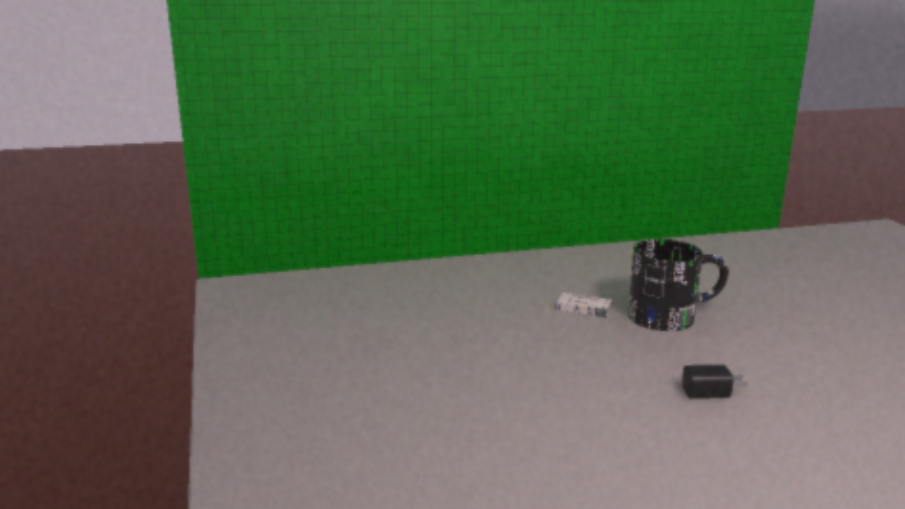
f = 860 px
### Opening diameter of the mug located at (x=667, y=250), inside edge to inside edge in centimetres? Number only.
6.8

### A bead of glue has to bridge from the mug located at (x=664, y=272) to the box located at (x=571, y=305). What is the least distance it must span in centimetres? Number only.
2.0

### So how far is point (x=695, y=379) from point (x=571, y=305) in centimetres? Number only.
21.5

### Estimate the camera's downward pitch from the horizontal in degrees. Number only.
21

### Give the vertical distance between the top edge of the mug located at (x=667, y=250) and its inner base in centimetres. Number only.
7.6

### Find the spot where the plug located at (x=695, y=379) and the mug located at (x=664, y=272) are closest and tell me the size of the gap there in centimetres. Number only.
11.8

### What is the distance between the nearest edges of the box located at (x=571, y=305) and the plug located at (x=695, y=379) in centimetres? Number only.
16.0

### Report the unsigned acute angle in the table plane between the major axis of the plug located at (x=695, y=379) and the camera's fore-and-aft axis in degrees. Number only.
87

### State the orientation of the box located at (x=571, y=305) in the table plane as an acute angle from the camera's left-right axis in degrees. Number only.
21

